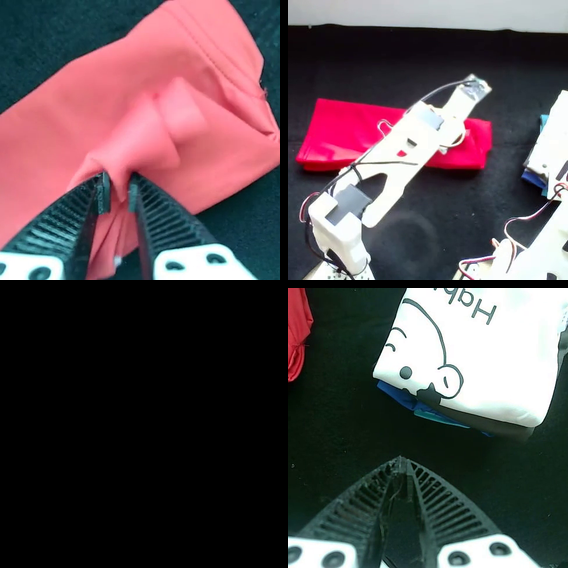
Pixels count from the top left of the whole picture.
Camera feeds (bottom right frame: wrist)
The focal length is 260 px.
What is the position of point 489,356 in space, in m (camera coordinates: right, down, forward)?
(0.051, -0.060, 0.224)

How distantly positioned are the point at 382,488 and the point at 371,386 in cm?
18.8

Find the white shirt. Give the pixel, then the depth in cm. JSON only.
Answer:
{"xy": [493, 352], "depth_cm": 22.5}

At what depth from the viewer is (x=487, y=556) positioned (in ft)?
0.242

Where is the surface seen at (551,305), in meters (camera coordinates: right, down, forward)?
(0.103, -0.102, 0.227)

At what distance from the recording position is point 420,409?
0.876ft

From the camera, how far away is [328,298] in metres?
0.264

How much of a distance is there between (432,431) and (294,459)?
146 millimetres

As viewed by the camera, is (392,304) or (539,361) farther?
(392,304)

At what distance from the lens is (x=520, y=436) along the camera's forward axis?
0.250m

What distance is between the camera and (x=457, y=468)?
305 millimetres

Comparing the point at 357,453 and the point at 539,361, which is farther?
the point at 357,453

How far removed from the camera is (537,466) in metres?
0.329

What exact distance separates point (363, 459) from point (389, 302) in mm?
169

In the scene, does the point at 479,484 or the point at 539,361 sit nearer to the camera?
the point at 539,361

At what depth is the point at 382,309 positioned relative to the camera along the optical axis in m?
0.276

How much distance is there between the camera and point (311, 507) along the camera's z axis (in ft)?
0.888

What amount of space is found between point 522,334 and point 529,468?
0.168 m
